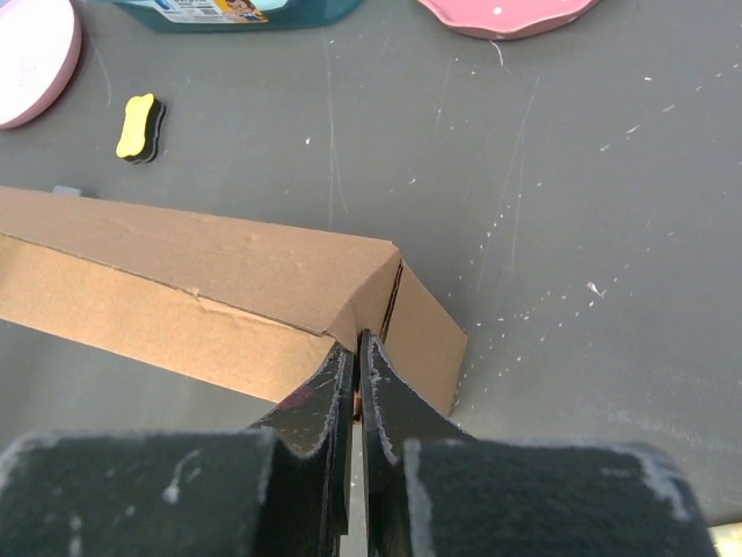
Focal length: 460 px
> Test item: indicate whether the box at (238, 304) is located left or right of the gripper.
Left.
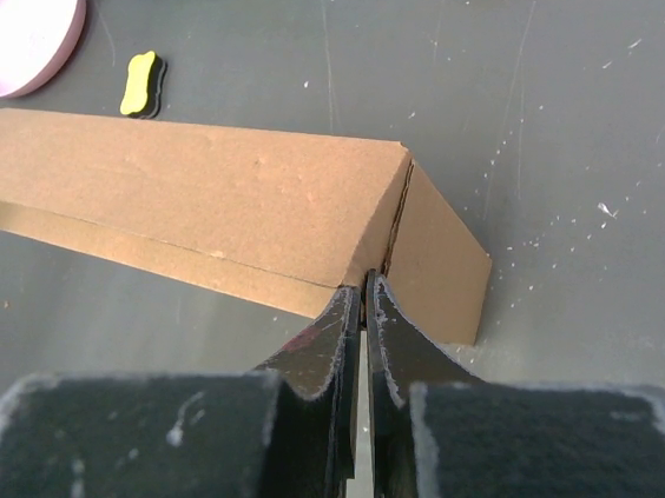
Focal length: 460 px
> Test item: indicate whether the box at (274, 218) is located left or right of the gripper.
Left.
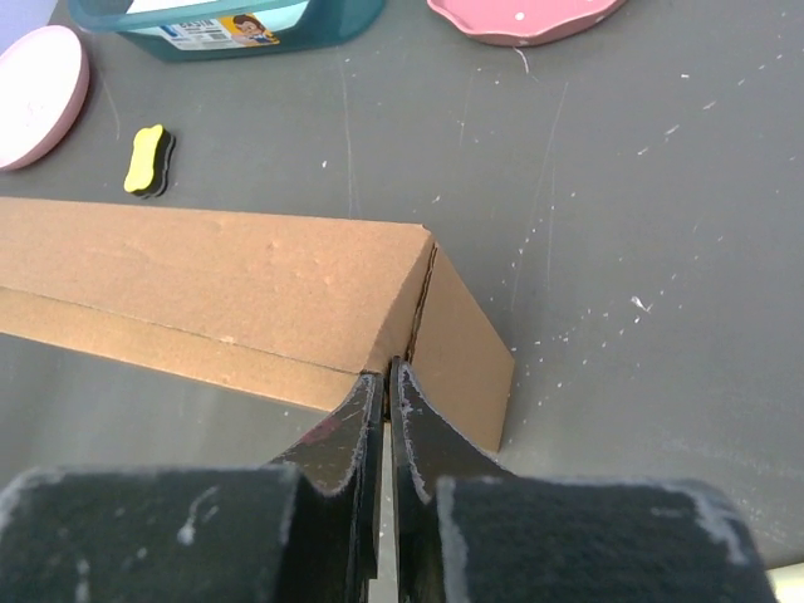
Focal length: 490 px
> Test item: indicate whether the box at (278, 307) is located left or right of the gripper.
Left.
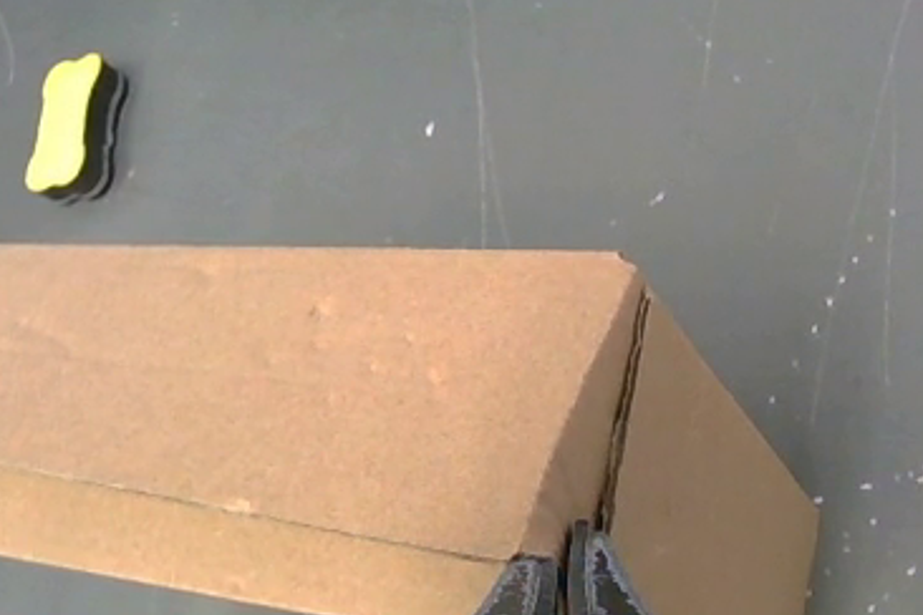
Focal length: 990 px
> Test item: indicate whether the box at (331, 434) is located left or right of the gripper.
Left.
